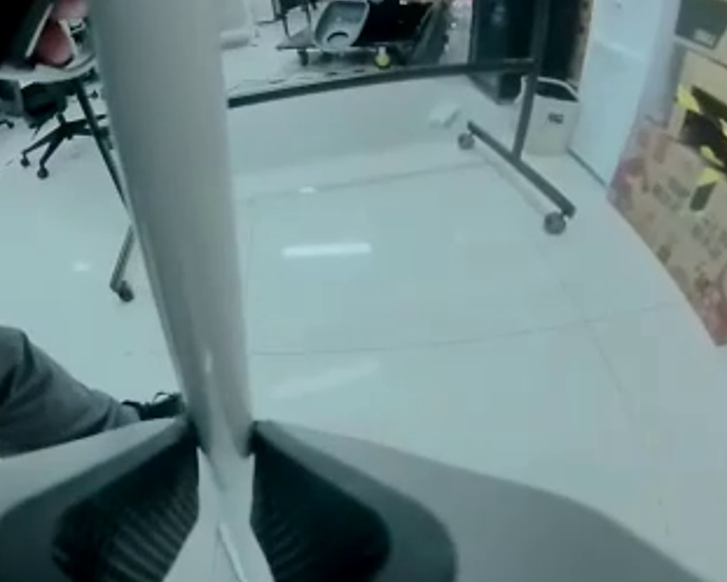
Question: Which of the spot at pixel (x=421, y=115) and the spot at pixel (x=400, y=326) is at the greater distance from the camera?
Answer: The spot at pixel (x=421, y=115)

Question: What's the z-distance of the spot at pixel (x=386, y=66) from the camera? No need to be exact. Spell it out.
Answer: Seven feet

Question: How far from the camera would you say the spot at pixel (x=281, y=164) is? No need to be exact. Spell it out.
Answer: Four feet

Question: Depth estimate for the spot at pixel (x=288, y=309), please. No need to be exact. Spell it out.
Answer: Three feet

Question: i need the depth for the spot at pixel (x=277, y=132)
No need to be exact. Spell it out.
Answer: Five feet

